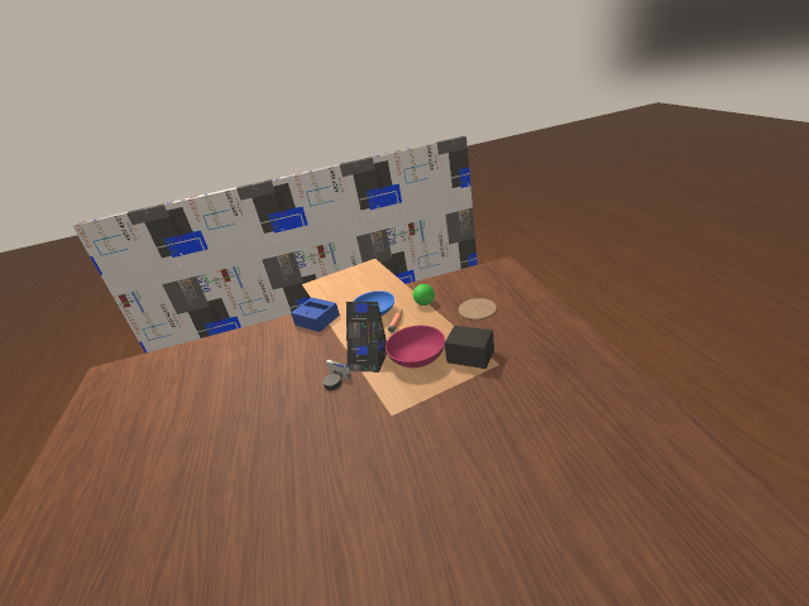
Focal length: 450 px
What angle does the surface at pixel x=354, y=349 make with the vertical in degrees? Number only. 30
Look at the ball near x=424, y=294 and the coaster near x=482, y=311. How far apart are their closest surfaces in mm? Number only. 70
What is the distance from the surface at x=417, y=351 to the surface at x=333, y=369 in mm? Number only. 191
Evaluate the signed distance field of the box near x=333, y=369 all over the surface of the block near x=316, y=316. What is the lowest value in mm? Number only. 173
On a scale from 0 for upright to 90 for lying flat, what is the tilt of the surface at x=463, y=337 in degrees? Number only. 89
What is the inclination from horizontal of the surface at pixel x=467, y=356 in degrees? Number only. 90
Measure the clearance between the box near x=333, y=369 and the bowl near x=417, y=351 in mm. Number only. 86
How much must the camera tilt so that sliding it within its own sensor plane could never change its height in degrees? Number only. 59
